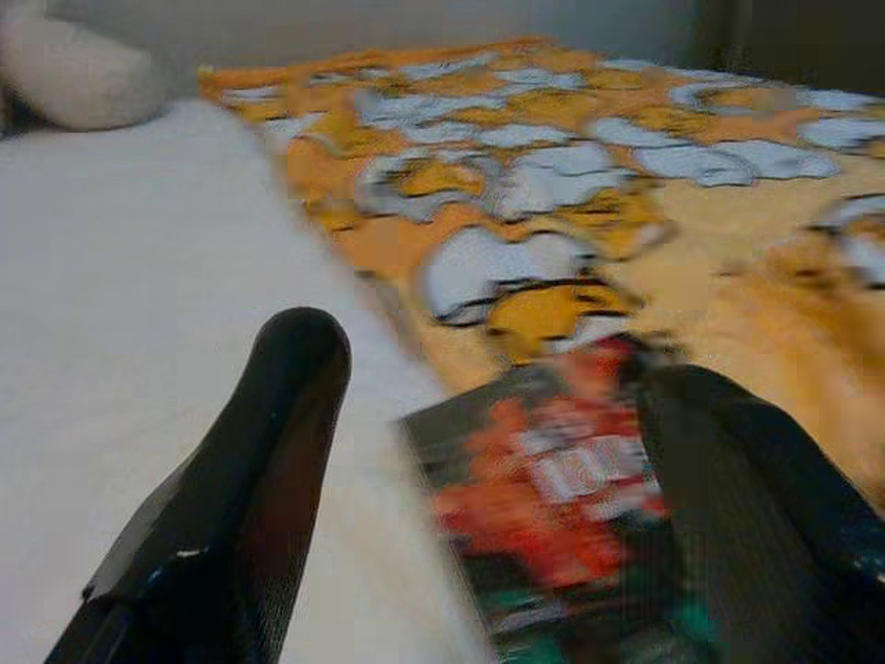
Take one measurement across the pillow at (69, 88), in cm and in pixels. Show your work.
Physical size ≈ 15.0 cm
Opposite edges: (54, 122), (95, 33)
Size in the image = √((95 - 54)² + (122 - 33)²) = 98 px
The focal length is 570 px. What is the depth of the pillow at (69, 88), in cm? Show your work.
Distance = focal length × physical size / size in the image = 570 × 15.0 / 98 = 87.2 cm
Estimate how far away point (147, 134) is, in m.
0.851
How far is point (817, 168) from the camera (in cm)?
58.3
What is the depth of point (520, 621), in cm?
22.5
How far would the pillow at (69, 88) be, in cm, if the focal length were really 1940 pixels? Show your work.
Distance = focal length × physical size / size in the image = 1940 × 15.0 / 98 = 296.9 cm
